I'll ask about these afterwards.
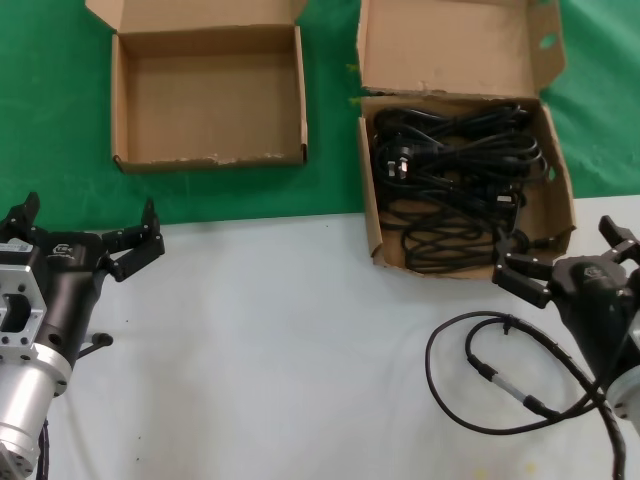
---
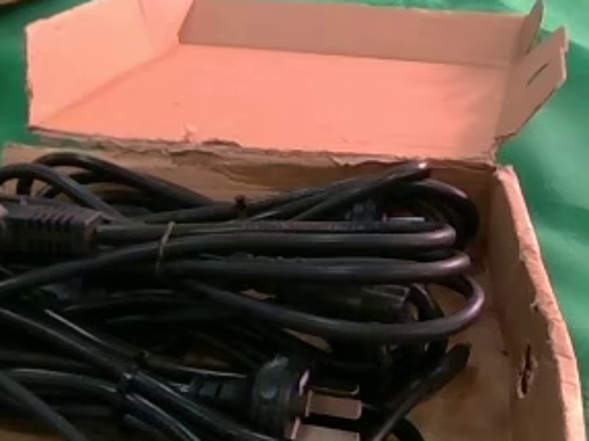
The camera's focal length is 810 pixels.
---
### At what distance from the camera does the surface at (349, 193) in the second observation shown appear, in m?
0.329

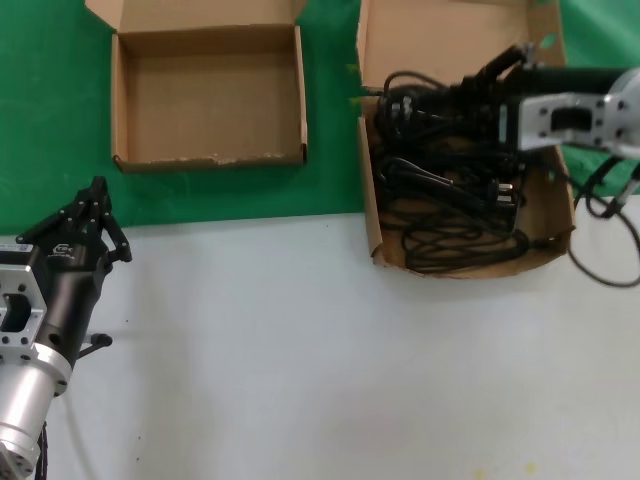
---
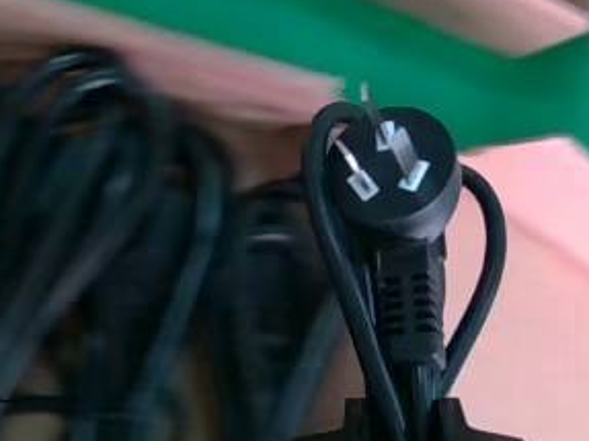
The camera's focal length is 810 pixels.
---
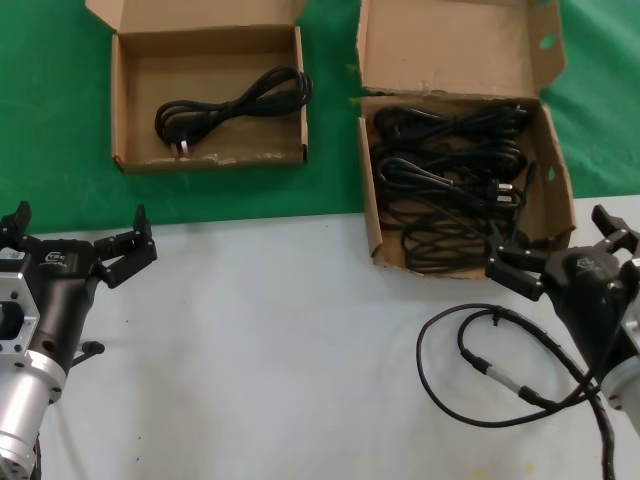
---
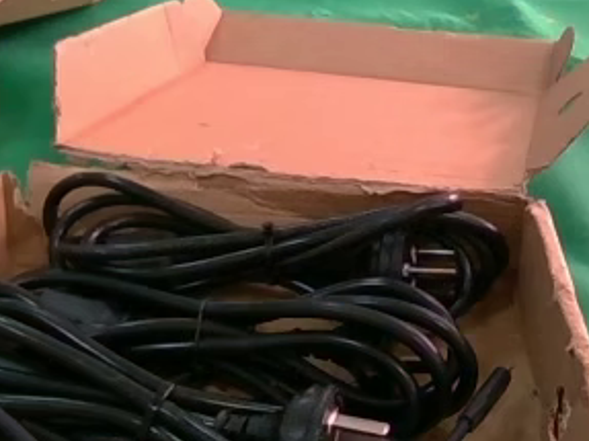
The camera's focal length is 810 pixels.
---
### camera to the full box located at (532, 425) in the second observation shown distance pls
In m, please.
0.255

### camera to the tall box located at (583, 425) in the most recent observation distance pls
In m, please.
0.239

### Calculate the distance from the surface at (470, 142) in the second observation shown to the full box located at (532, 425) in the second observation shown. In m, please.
0.177

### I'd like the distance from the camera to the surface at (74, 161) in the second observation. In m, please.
0.364

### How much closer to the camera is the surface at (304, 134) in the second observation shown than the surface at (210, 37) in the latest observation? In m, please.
0.133

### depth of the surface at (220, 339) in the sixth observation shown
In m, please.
0.307

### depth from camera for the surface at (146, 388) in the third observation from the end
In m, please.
0.246

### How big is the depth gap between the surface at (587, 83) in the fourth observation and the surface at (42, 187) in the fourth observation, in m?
0.185

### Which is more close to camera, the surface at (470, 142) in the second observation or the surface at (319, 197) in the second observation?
surface at (319, 197) in the second observation

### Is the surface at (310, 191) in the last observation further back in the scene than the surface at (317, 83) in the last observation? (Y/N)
N

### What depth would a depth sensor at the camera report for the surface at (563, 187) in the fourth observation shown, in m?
0.320

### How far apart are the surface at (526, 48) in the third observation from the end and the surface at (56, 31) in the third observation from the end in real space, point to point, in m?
0.233

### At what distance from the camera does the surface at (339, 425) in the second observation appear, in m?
0.274

